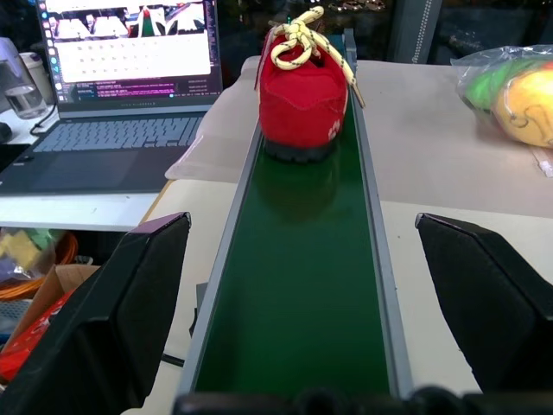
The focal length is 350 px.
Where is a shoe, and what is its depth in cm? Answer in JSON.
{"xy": [302, 95], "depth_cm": 16.9}
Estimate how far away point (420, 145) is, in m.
0.344
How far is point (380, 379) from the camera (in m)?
0.104
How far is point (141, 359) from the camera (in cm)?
6.8
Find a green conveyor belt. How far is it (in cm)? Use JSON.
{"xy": [294, 285], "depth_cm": 13.0}
